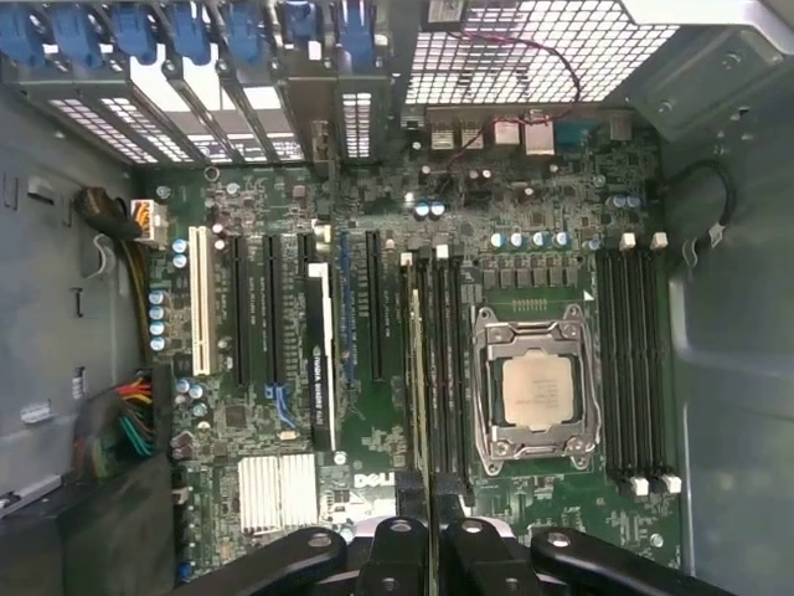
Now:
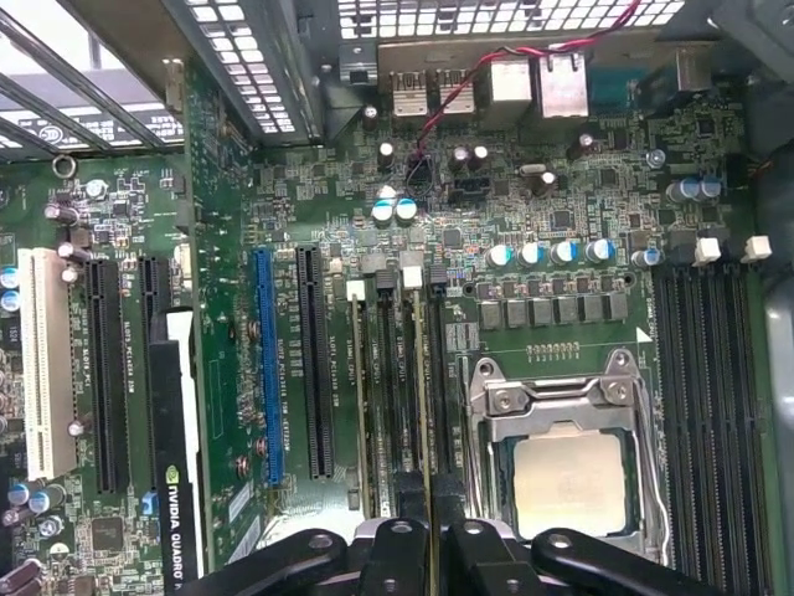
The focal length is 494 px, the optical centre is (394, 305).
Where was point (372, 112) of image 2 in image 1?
[417, 145]
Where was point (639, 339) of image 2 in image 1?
[585, 298]
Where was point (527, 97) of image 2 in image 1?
[517, 141]
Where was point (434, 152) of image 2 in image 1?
[456, 172]
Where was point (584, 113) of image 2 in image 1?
[552, 152]
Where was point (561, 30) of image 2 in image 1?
[538, 102]
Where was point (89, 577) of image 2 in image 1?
[224, 444]
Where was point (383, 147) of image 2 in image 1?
[424, 168]
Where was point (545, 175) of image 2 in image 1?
[527, 189]
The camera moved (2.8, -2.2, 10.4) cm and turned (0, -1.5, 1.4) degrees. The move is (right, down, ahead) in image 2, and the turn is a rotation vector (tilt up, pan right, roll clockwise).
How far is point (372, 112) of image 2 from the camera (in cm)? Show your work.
Match in image 1: (417, 145)
Lens distortion: small
With the camera's turn undone = (417, 145) rotated by (0, 1.5, -1.4) degrees = (426, 144)
Parallax in x = 426 - 372 = 54 px
Pixels from centre = 426 - 394 = 32 px
Depth = (focal length * move right - pixels from centre * move ahead) / parallax = (494 * 2.8 - 32 * 10.4) / 54 = (1383.2 - 332.8) / 54 = 1050.4 / 54 = 19.5 cm
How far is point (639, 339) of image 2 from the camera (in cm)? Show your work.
Match in image 1: (585, 298)
Lens distortion: small
With the camera's turn undone = (585, 298) rotated by (0, 1.5, -1.4) degrees = (600, 293)
Parallax in y = 293 - 339 = -46 px
Pixels from centre = 293 - 305 = -12 px
Depth = (focal length * move down - pixels from centre * move ahead) / parallax = (494 * (-2.2) - (-12) * 10.4) / (-46) = (-1086.8 - (-124.8)) / (-46) = -962 / (-46) = 20.9 cm
